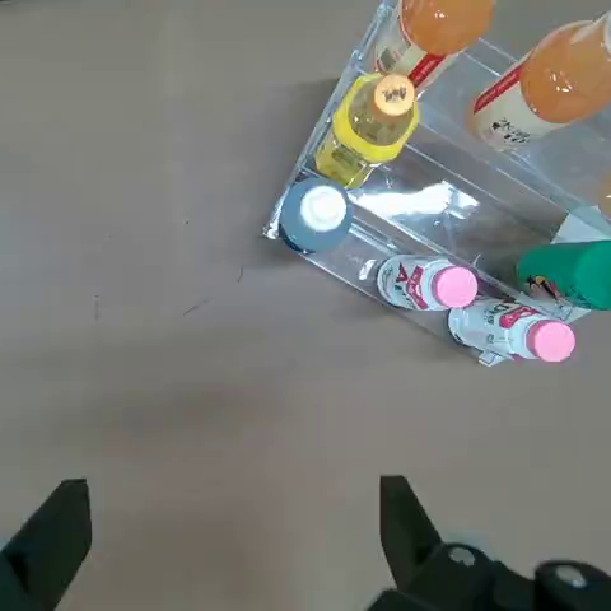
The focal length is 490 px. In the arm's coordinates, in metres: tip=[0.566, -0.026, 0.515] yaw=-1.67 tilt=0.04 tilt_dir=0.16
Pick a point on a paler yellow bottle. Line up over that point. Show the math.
Paler yellow bottle: pixel (376, 115)
Going straight down, the gripper lands at: (265, 320)
Gap right in the image: about 0.083 m
Gap up in the image: about 0.175 m
Image right, in the arm's axes = (cos(yaw), sin(yaw)) = (cos(-1.67), sin(-1.67)) = (-0.099, -0.995)
Image up, in the arm's axes = (-sin(yaw), cos(yaw)) = (0.995, -0.099)
Move = gap right * image right + gap up * image up = 0.083 * (-0.099, -0.995) + 0.175 * (0.995, -0.099) = (0.166, -0.100) m
Target = tip + move = (0.566, -0.026) + (0.166, -0.100) = (0.732, -0.126) m
Distance to move = sqrt(0.166^2 + (-0.100)^2) = 0.194 m
Lined up before moving (within 0.02 m)? 0.194 >= 0.02, so no
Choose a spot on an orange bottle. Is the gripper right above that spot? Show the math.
Orange bottle: pixel (574, 73)
Going straight down, the gripper lands at: (265, 320)
Gap right in the image: about 0.201 m
Gap up in the image: about 0.190 m
Image right, in the arm's axes = (cos(yaw), sin(yaw)) = (cos(-1.67), sin(-1.67)) = (-0.099, -0.995)
Image up, in the arm's axes = (-sin(yaw), cos(yaw)) = (0.995, -0.099)
Move = gap right * image right + gap up * image up = 0.201 * (-0.099, -0.995) + 0.190 * (0.995, -0.099) = (0.169, -0.219) m
Target = tip + move = (0.566, -0.026) + (0.169, -0.219) = (0.735, -0.245) m
Distance to move = sqrt(0.169^2 + (-0.219)^2) = 0.277 m
Lined up (within 0.02 m)? 0.277 >= 0.02, so no
